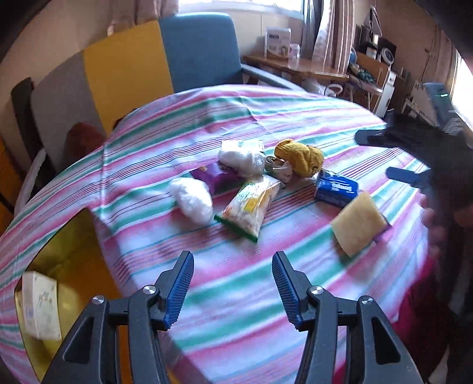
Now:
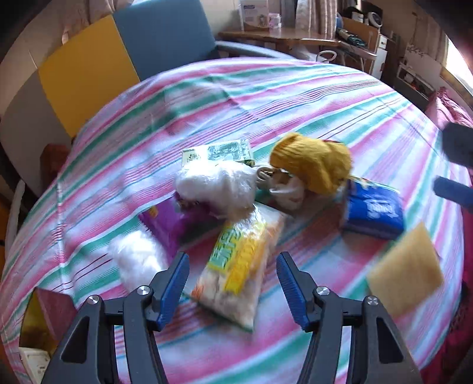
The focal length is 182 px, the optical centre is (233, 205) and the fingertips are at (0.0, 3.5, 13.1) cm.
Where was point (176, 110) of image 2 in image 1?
[214, 117]
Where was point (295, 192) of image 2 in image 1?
[287, 170]
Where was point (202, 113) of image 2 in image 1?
[231, 122]
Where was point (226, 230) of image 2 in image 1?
[246, 183]
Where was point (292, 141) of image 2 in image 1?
[288, 142]
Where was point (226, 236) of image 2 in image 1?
[246, 185]
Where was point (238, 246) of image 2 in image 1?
[253, 190]
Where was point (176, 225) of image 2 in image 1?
[217, 177]
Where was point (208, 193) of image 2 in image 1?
[239, 162]
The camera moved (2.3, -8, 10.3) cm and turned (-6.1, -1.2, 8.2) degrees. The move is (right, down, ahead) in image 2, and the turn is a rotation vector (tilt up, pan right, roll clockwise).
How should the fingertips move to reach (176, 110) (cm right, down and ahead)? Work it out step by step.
In image 1: (214, 117)
Lens distortion: too large to triangulate
Depth: about 24.0 cm
Right of the camera: about -8.6 cm
Down from the camera: about -14.5 cm
Offset = (right, down, depth) - fingertips = (-8.6, -14.5, 24.0) - (0.0, 3.5, 13.1) = (-8.6, -18.0, 10.9) cm
Is that point where the fingertips would close? no
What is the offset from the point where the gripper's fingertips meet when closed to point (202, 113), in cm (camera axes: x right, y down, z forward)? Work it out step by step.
In image 1: (231, 122)
Lens distortion: too large to triangulate
Depth: about 24.8 cm
Right of the camera: about -4.7 cm
Down from the camera: about -14.1 cm
Offset = (right, down, depth) - fingertips = (-4.7, -14.1, 24.8) - (0.0, 3.5, 13.1) = (-4.7, -17.6, 11.7) cm
Is that point where the fingertips would close? no
